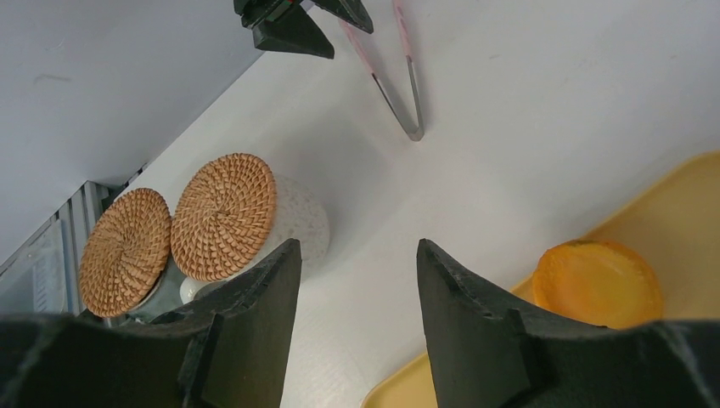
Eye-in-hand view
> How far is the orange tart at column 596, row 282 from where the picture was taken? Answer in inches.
About 8 in.
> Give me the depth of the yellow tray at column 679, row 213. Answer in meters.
Maybe 0.22 m.
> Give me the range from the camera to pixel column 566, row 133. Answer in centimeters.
Roughly 27 cm from the viewpoint.
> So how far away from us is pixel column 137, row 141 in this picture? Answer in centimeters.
Estimated at 54 cm.
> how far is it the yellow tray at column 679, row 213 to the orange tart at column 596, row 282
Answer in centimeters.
Roughly 7 cm in a straight line.
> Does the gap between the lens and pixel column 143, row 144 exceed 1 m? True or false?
False
